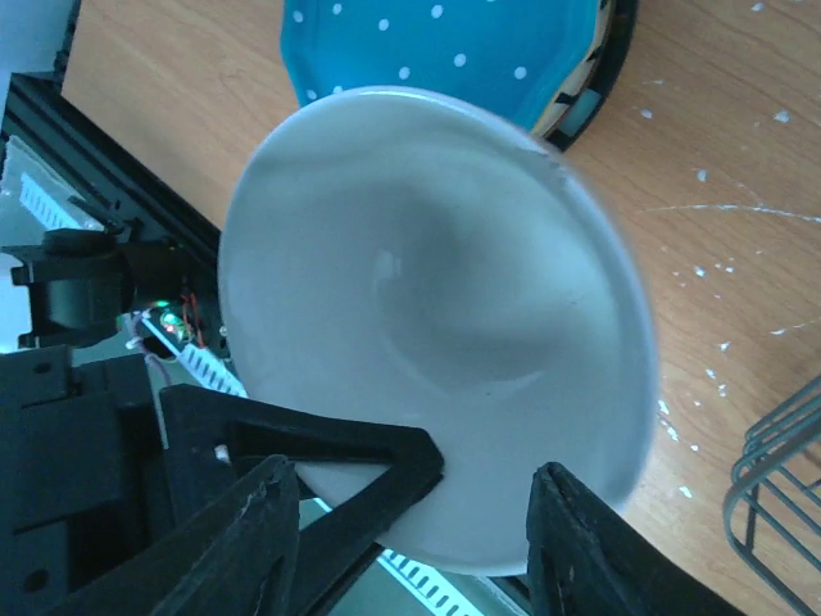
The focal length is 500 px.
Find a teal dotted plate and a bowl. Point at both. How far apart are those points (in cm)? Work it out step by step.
Teal dotted plate: pixel (436, 45), depth ≈ 29.2 cm
Bowl: pixel (436, 295), depth ≈ 16.7 cm
Difference across the image ≈ 14.9 cm
Depth difference = 29.2 - 16.7 = 12.5 cm
Distance = √(difference across the image² + depth difference²) = √(14.9² + 12.5²) = 19.4 cm
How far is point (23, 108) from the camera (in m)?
0.555
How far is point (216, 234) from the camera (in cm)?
47.2
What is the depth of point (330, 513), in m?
0.125
